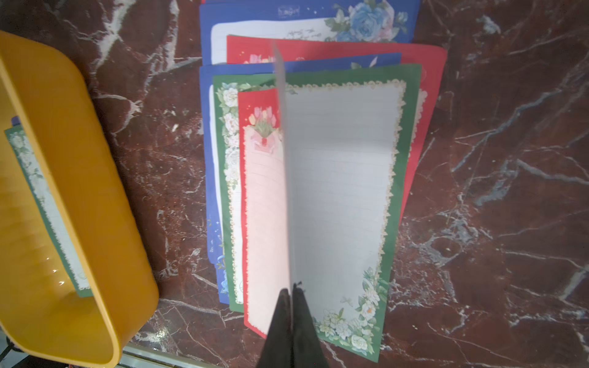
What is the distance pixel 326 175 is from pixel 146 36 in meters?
0.22

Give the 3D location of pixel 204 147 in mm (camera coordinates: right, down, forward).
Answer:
(-85, -31, 206)

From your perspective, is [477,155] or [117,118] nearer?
[477,155]

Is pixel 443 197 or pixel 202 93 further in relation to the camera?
pixel 202 93

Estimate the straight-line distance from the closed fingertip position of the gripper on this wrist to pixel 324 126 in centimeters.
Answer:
12.6

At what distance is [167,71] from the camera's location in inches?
8.16

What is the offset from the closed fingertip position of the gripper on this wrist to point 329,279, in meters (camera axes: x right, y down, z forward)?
(0.040, 0.040, 0.111)

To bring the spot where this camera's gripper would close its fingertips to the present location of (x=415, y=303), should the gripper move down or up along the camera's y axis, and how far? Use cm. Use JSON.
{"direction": "down", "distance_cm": 5.5}

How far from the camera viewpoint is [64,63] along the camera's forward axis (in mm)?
214

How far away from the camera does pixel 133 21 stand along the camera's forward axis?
0.20 metres

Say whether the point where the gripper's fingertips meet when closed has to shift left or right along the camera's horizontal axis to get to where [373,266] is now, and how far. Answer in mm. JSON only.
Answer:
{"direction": "right", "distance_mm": 77}

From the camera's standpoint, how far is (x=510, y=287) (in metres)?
0.17

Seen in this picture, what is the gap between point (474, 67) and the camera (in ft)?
0.47

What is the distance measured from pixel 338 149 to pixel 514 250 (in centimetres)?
15.4

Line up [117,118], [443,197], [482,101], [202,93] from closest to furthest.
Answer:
[482,101] < [443,197] < [202,93] < [117,118]

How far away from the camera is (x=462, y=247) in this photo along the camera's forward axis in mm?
170

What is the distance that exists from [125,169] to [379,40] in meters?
0.30

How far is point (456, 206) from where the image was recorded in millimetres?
164

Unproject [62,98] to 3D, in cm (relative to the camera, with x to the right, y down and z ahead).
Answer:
(-22.2, -7.6, 20.2)

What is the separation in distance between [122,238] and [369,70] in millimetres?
298

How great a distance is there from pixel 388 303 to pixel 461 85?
0.18m

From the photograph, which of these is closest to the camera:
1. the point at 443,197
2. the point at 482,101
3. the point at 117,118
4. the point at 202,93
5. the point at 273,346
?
the point at 273,346

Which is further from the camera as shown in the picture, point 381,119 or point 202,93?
point 202,93

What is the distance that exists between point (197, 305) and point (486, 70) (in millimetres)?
367

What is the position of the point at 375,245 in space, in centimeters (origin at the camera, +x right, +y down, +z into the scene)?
(7.7, 5.4, 18.5)

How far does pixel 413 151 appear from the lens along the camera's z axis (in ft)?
0.52

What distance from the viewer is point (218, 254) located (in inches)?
9.36
